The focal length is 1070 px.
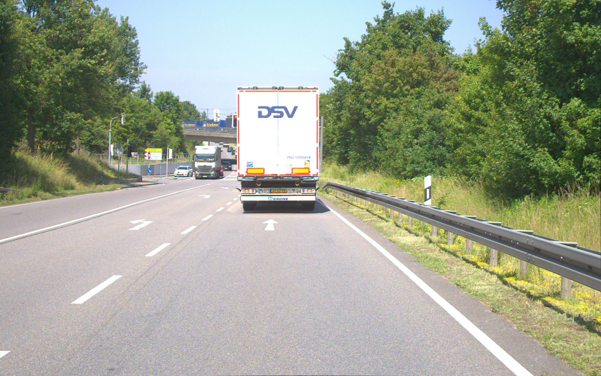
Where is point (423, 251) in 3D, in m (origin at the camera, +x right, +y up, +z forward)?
(2.14, -1.14, 18.41)

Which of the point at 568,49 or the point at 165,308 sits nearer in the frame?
the point at 165,308

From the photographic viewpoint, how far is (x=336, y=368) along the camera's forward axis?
315 inches

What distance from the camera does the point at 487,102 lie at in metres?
34.6

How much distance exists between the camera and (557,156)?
25.7m

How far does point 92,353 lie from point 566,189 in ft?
66.2

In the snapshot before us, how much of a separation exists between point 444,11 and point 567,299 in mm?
68010

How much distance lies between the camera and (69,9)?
72.1 metres

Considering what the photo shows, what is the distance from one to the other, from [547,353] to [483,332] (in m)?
1.14

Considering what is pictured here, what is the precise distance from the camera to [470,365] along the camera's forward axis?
819 centimetres

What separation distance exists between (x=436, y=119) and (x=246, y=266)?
37461 mm

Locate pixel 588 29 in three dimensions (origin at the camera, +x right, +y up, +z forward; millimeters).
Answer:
(6884, 3629, 25411)

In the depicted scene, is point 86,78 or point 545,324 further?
point 86,78

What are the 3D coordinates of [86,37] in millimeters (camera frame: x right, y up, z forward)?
(-13982, 9612, 70739)

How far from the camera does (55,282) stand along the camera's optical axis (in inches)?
533

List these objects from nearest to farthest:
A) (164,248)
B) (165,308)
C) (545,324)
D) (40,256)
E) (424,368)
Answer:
(424,368) → (545,324) → (165,308) → (40,256) → (164,248)

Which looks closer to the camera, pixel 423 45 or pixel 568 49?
pixel 568 49

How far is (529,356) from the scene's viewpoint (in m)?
8.56

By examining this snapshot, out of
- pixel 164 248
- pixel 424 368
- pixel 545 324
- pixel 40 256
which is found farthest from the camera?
pixel 164 248

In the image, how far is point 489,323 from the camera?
10321 mm

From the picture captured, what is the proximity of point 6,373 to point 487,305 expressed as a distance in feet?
19.0

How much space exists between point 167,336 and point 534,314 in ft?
12.2

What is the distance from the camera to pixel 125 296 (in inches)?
480
